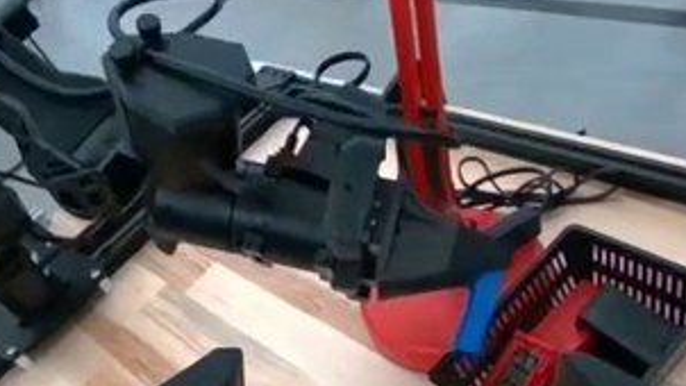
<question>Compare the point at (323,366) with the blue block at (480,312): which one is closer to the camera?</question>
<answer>Looks like the blue block at (480,312).</answer>
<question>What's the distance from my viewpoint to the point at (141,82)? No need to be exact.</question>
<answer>37 cm or so.</answer>
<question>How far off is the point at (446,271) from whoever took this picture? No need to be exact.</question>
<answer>39 cm.</answer>
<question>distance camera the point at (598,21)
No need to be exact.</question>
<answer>About 234 cm from the camera.</answer>
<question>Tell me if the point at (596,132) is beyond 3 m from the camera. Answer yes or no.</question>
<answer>No</answer>
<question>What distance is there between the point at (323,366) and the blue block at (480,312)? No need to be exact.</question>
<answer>Close to 18 cm.</answer>
